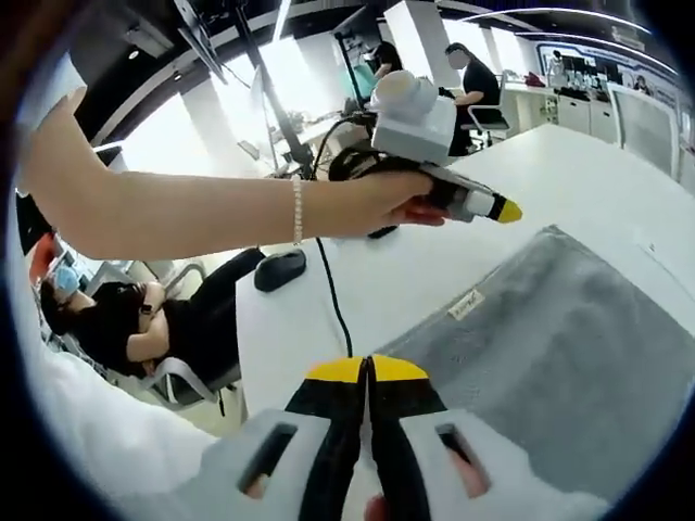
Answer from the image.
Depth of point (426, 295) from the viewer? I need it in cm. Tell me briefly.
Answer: Approximately 25.6 cm.
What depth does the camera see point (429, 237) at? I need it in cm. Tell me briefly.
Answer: 33.0 cm or so.
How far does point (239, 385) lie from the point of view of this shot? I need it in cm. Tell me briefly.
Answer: 97.2 cm.
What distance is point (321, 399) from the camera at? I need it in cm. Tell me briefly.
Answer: 7.2 cm, roughly.
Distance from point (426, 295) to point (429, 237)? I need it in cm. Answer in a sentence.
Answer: That's roughly 10.8 cm.
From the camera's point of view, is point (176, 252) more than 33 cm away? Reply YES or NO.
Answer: NO
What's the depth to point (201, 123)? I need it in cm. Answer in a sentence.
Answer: The depth is 257.8 cm.
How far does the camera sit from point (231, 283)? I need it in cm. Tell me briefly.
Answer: 74.9 cm from the camera.
